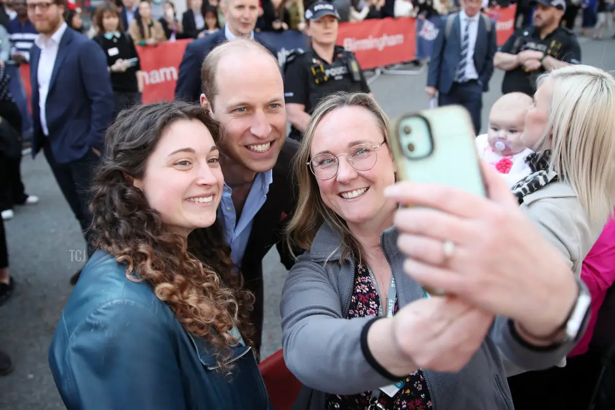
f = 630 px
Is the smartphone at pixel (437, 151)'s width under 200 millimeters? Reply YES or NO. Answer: YES.
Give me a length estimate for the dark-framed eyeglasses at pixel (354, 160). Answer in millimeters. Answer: 120 millimeters.
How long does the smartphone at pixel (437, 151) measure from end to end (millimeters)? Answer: 163 millimeters.
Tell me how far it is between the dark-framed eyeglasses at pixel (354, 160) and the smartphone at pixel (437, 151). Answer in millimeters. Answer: 372 millimeters.
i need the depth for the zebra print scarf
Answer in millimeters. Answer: 1105 millimeters.
